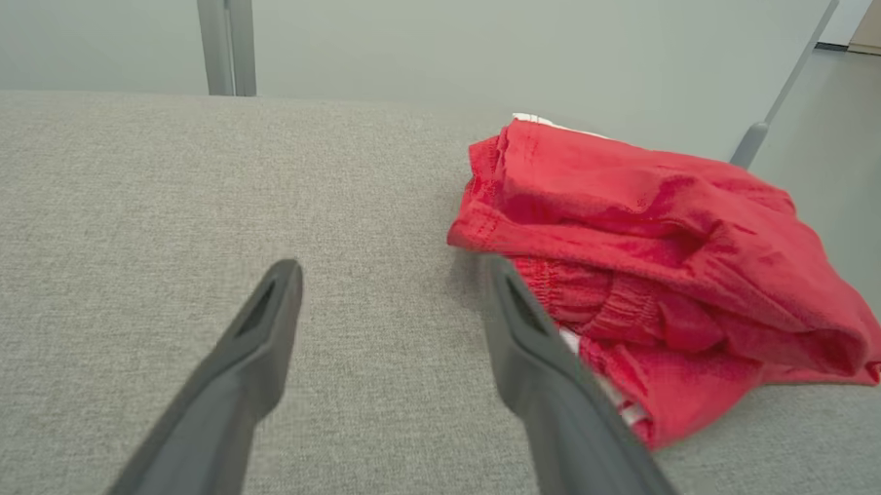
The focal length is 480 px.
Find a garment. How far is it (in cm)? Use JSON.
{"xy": [665, 251], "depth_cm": 19.1}
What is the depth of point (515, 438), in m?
0.19
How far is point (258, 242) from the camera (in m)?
0.26
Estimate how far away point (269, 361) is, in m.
0.08
